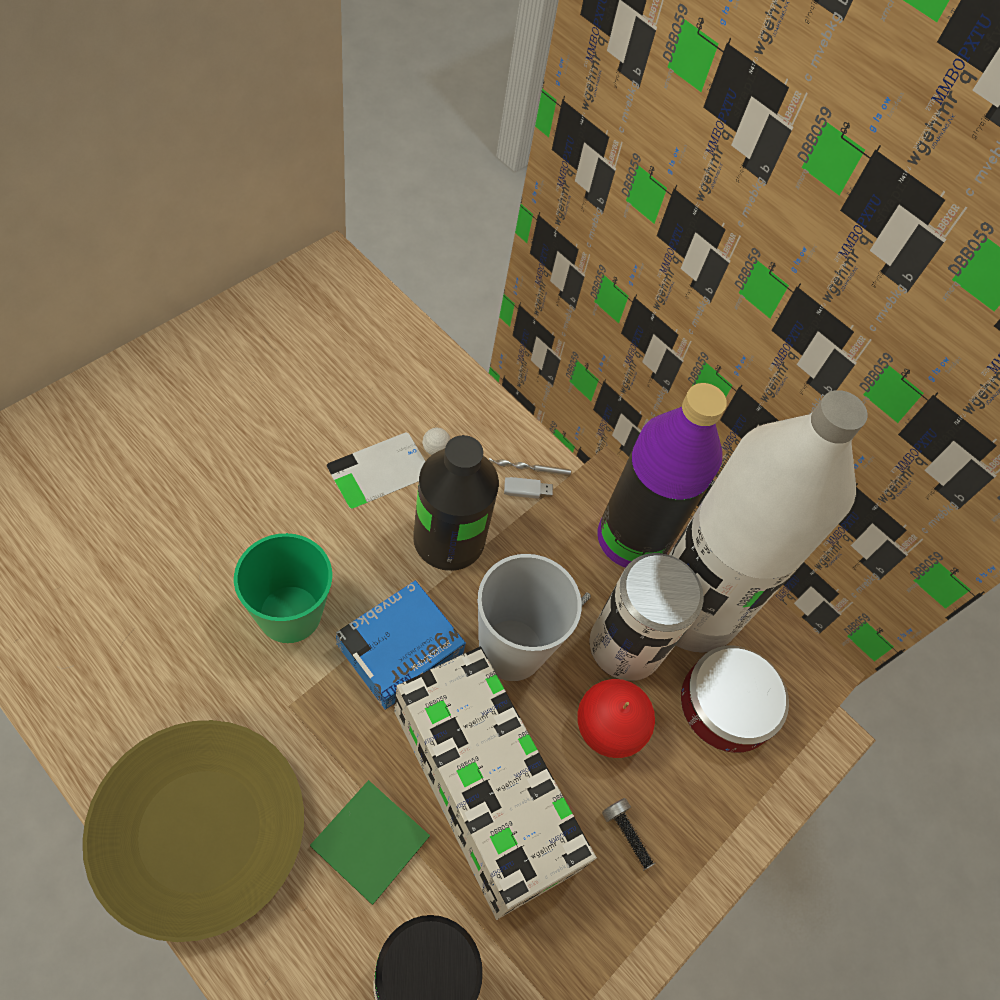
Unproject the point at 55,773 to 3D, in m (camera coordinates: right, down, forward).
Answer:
(-0.339, 0.209, 0.723)

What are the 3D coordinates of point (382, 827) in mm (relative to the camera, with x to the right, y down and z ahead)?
(-90, 251, 727)

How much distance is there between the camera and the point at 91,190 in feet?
2.531

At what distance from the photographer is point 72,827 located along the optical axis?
133.2 centimetres

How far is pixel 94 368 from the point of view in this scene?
90.8 centimetres

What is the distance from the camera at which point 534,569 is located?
0.760 m

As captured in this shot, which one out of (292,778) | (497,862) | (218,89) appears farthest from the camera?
(218,89)

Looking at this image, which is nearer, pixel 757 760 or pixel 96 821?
pixel 96 821

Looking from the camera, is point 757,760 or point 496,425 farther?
point 496,425

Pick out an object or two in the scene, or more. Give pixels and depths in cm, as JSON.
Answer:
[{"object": "plate", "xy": [193, 831], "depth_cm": 71.1}, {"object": "plug", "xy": [527, 488], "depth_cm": 89.1}]

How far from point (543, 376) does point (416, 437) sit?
0.639 meters

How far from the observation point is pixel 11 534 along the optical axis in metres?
0.814

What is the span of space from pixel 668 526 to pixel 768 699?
0.165 meters

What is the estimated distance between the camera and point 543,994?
0.689 m

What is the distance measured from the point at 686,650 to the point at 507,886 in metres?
0.276

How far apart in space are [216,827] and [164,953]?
70.2cm

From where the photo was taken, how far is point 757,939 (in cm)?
137.2

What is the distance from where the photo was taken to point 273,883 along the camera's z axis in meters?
0.684
